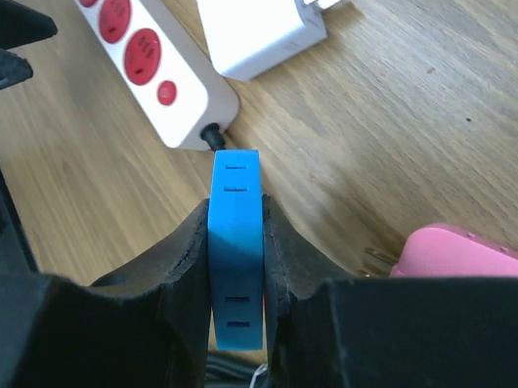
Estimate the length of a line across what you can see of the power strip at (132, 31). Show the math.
True span ≈ 5.0 cm
Opposite edges: (107, 51), (164, 6)
Span in the image = √((164 − 107)² + (51 − 6)²) = 73 px
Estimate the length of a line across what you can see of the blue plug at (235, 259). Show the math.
True span ≈ 6.8 cm
Opposite edges: (234, 149), (237, 350)
Span in the image = √((237 − 234)² + (350 − 149)²) = 201 px
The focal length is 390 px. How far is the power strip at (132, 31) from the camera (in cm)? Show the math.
Distance from the camera = focal length × true span ÷ span in the image = 390 × 5.0 ÷ 73 = 26.7 cm
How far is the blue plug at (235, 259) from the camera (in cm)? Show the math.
Distance from the camera = focal length × true span ÷ span in the image = 390 × 6.8 ÷ 201 = 13.2 cm
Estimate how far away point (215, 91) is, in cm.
22.2
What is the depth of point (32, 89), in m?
0.402
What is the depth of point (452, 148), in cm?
16.7
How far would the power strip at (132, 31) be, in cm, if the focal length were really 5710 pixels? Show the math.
Distance from the camera = focal length × true span ÷ span in the image = 5710 × 5.0 ÷ 73 = 391.1 cm
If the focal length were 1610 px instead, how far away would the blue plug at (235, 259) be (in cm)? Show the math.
Distance from the camera = focal length × true span ÷ span in the image = 1610 × 6.8 ÷ 201 = 54.5 cm
